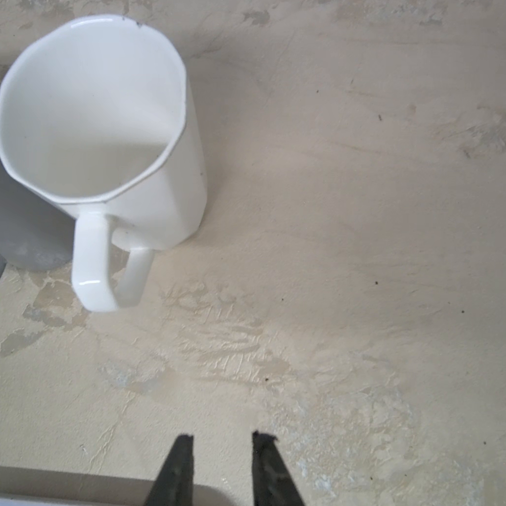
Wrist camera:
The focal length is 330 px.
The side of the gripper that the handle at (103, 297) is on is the left.
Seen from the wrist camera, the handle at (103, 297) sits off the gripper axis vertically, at 17 mm up.
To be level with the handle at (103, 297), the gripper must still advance 56 mm.
